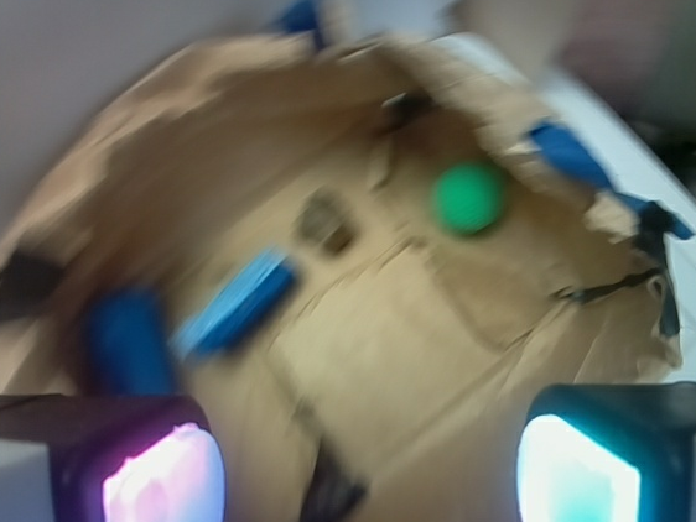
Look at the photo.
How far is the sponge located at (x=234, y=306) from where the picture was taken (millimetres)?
210

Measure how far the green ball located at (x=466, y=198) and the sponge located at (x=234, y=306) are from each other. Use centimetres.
13.7

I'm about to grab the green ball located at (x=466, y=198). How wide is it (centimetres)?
4.1

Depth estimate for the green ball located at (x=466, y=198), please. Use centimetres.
22.5

